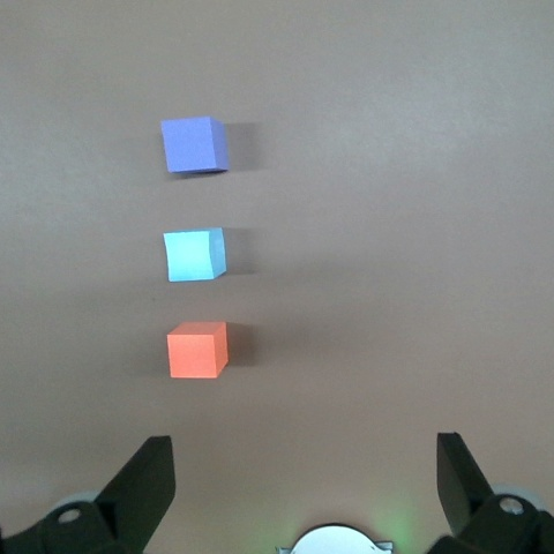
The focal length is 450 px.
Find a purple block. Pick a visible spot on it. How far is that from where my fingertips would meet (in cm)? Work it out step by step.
Where the fingertips would meet: pixel (305, 441), depth ≈ 16.4 cm
Purple block: pixel (194, 146), depth ≈ 52.7 cm
Ahead = object depth - fingertip depth = 52.7 - 16.4 = 36.3 cm
Right of the fingertips ≈ -15.6 cm
Down from the fingertips ≈ -21.7 cm
Straight-line distance = sqrt(ahead^2 + right^2 + down^2) = sqrt(36.3^2 + (-15.6)^2 + (-21.7)^2) = 45.1 cm
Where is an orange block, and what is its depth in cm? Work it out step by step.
Location: (197, 350)
Edge pixels: (167, 349), (229, 349)
Span in the image = 229 - 167 = 62 px
Real span ≈ 8.2 cm
Distance from the camera = focal length * real span / span in the image = 450 * 8.2 / 62 = 59.5 cm
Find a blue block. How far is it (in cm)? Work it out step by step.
Location: (194, 255)
Edge pixels: (166, 258), (225, 253)
Span in the image = sqrt((225 - 166)^2 + (258 - 253)^2) = 59 px
Real span ≈ 7.6 cm
Distance from the camera = focal length * real span / span in the image = 450 * 7.6 / 59 = 58.0 cm
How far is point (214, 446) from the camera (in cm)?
67.9
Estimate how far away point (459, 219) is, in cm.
59.6
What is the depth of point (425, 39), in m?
0.551
